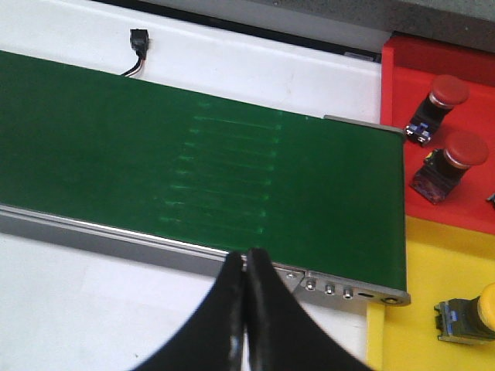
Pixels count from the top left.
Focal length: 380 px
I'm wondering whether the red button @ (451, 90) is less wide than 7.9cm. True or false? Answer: true
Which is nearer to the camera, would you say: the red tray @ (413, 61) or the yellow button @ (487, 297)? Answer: yellow button
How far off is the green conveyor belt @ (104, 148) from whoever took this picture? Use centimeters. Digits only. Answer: 32.2
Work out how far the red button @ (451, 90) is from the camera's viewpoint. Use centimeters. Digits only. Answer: 37.9
